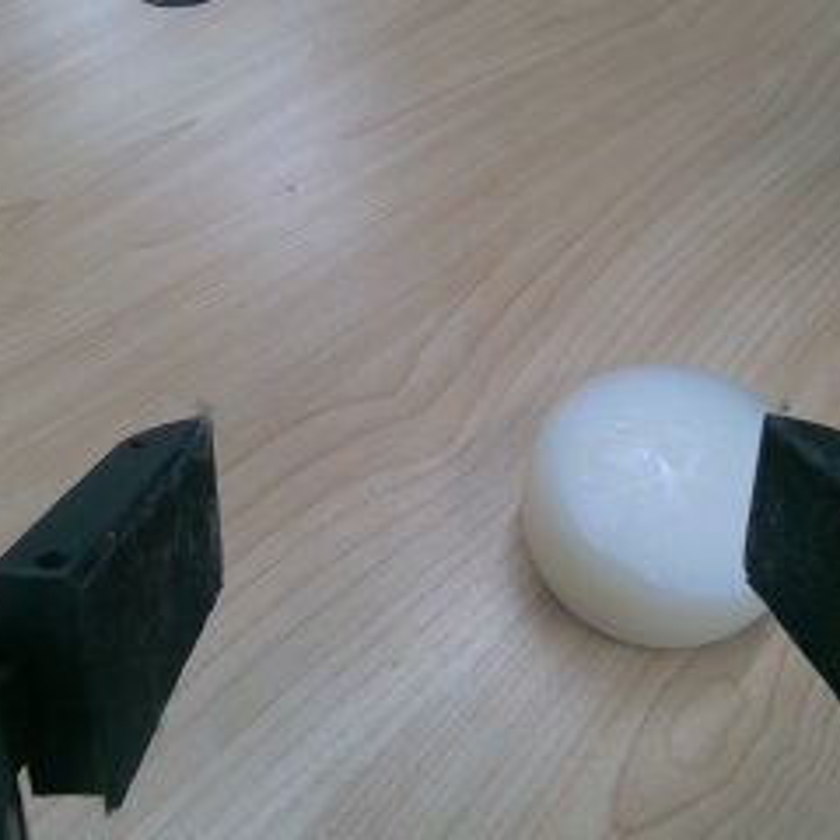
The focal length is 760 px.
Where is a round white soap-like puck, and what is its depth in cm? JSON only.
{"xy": [638, 477], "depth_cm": 16.6}
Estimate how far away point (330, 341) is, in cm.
23.9
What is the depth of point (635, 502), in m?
0.163
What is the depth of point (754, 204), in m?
0.272
